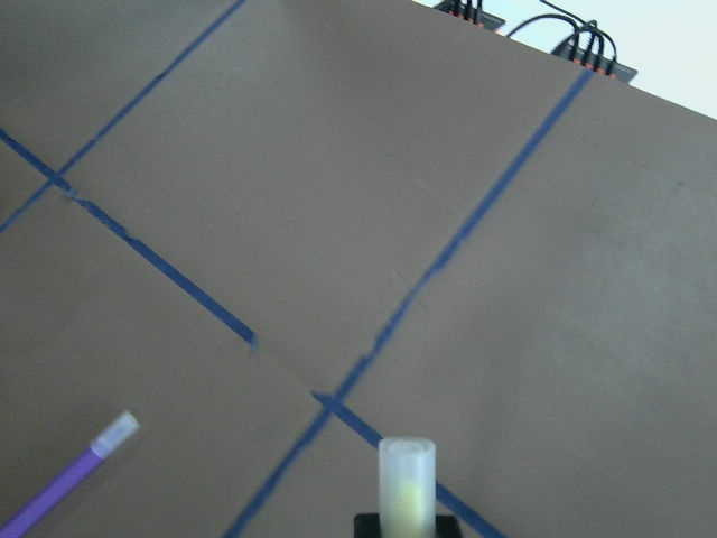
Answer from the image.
[request] Do you see a pale cap anywhere?
[reply] Yes.
[request] What's the depth to the spot at pixel (25, 278)? Reply in plain English.
[reply] The photo places the spot at pixel (25, 278) at a depth of 50.4 cm.
